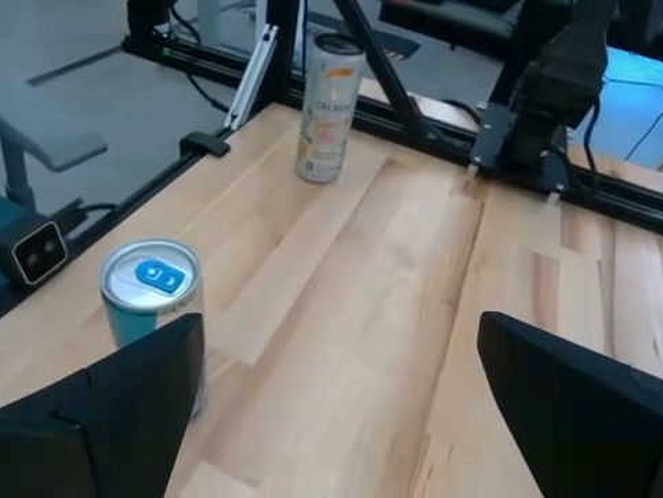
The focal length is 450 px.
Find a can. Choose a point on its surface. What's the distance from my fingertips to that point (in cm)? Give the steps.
Where the fingertips would meet: pixel (348, 328), depth ~ 10.9 cm
Can: pixel (337, 54), depth ~ 43.2 cm
Forward = object depth - fingertip depth = 43.2 - 10.9 = 32.3 cm
Right of the fingertips ~ 2.1 cm
Down from the fingertips ~ -21.0 cm
Straight-line distance = sqrt(forward**2 + right**2 + down**2) = sqrt(32.3**2 + 2.1**2 + (-21.0)**2) = 38.6 cm
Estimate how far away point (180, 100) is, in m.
2.28
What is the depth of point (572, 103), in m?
0.51
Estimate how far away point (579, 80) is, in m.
0.49
